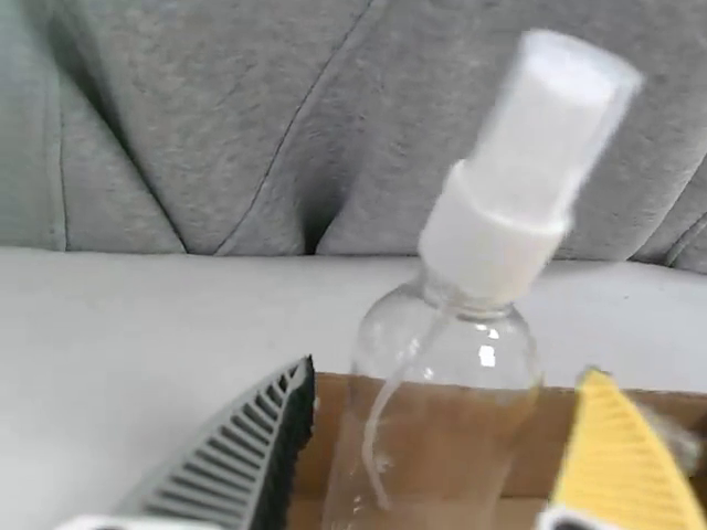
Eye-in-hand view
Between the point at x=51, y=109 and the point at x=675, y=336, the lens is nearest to the point at x=51, y=109.
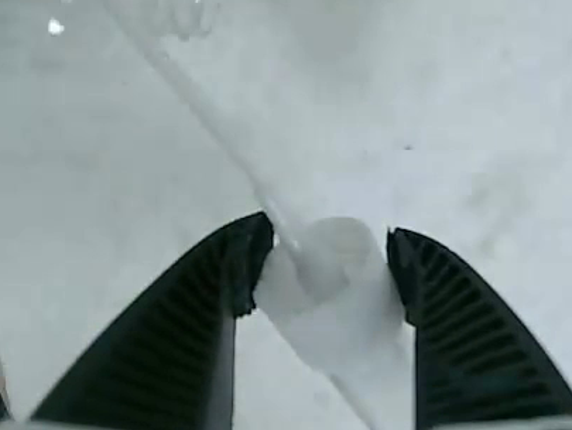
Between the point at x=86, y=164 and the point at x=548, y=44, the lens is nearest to the point at x=548, y=44.
